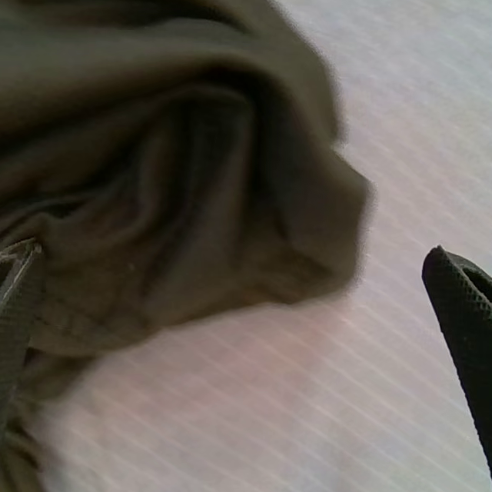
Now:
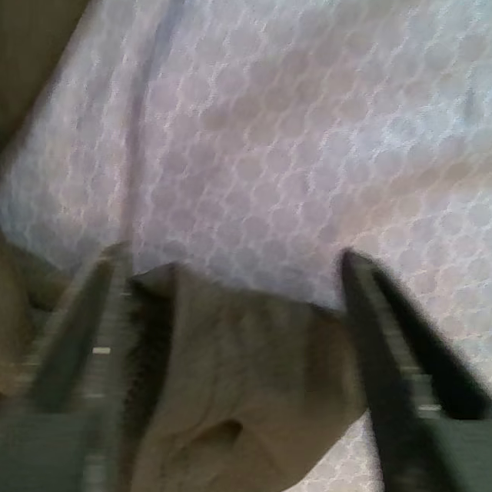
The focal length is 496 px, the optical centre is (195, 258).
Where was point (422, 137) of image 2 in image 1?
out of view
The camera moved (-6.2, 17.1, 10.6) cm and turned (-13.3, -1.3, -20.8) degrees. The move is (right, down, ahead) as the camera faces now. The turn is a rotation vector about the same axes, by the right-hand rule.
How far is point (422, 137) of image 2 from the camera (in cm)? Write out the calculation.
Match in image 1: out of view, so can't triangulate
Depth by eye ~ 12.2 cm
